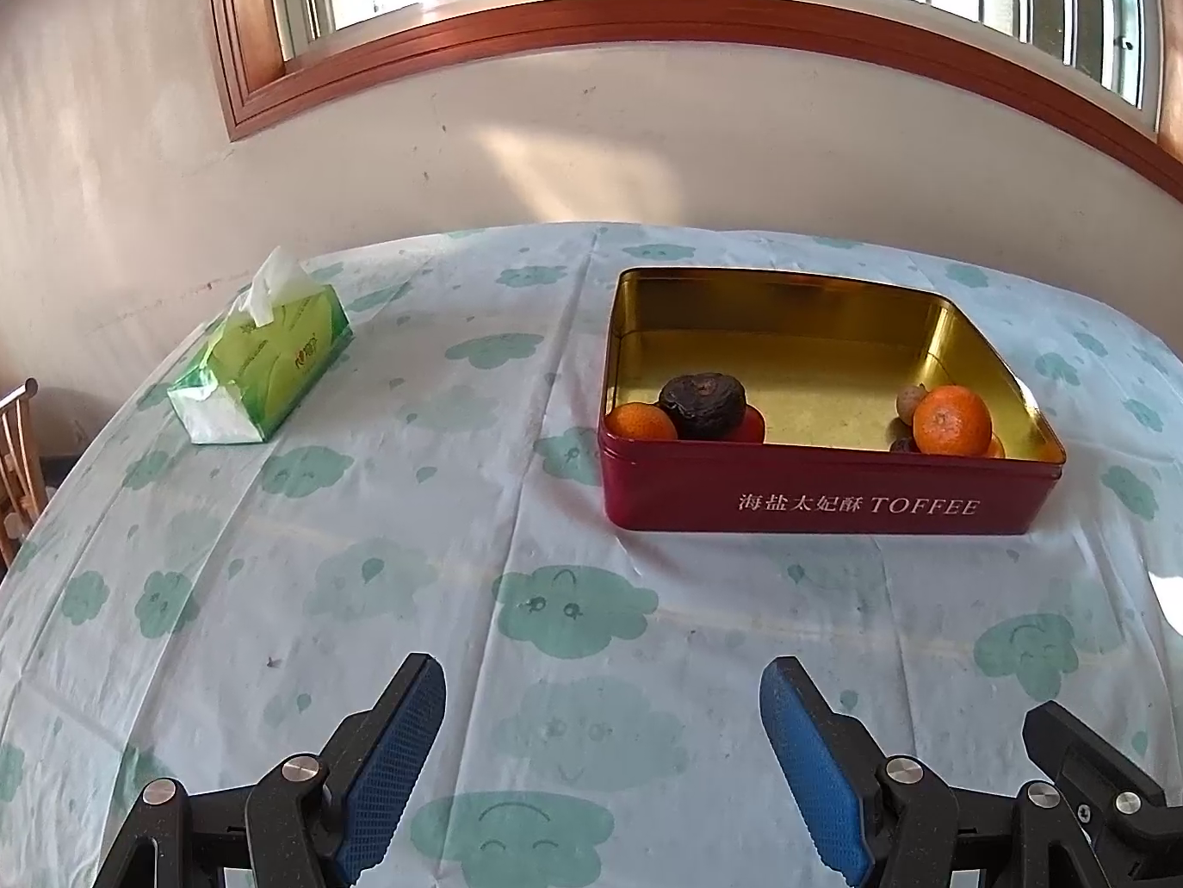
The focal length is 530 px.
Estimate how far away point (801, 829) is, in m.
0.15
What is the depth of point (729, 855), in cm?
14.6
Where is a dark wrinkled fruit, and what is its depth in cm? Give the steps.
Pixel: (705, 405)
Endpoints: (659, 406), (746, 406)
Apparent size = 746 - 659 = 87 px
Physical size ≈ 3.9 cm
Depth = focal length * physical size / apparent size = 530 * 3.9 / 87 = 23.8 cm
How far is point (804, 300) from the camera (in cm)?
32.2
